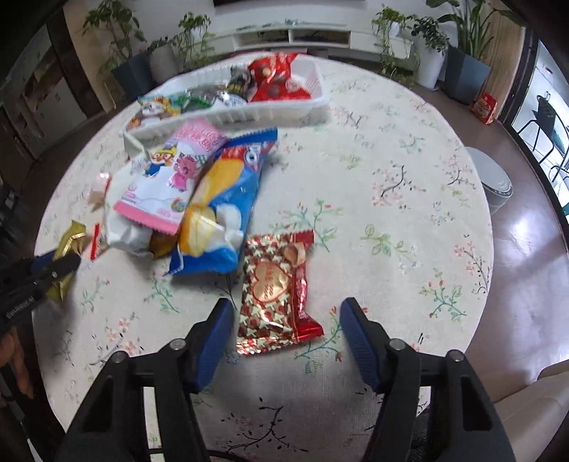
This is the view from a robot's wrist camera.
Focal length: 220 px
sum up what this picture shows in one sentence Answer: it shows a robot gripper over a table with snack-like packets scattered on it and a tray of more packets at the back.
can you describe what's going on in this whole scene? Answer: a black gripper is reaching over a round table with a flowery cloth, with a shiny red and gold packet between its jaws. more colourful packets are piled to the left, and a white tray at the back holds several others. there are potted plants behind the table.
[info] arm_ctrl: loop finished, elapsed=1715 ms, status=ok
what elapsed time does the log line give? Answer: 1715 ms
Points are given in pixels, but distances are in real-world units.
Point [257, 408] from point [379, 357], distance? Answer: 7.5 cm
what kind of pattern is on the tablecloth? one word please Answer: floral
